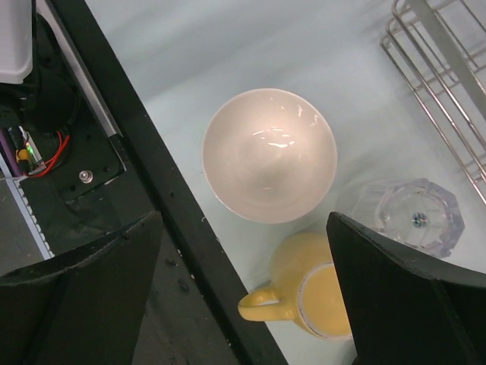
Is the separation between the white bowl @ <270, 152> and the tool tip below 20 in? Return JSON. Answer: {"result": true}
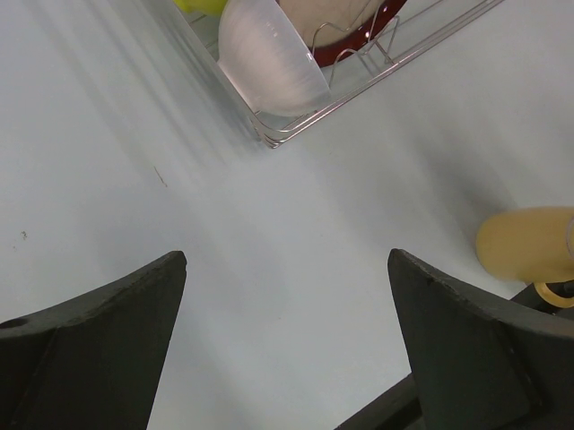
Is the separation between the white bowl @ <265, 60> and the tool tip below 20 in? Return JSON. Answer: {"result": true}
